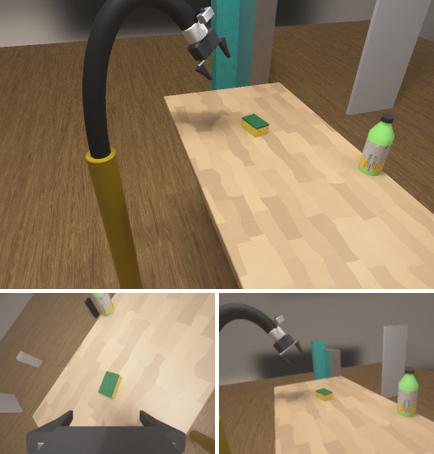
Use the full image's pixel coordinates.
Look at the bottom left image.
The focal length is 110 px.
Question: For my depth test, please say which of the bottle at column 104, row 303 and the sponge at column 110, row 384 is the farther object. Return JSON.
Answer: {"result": "bottle"}

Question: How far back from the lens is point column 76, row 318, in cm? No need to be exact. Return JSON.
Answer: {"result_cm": 219}

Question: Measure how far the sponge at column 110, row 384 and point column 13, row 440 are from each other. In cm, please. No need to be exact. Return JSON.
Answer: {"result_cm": 245}

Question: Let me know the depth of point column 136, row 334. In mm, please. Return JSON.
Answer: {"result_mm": 453}

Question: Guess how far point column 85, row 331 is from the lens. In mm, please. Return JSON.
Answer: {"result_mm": 1956}

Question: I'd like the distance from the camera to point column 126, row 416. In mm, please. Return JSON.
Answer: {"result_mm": 371}

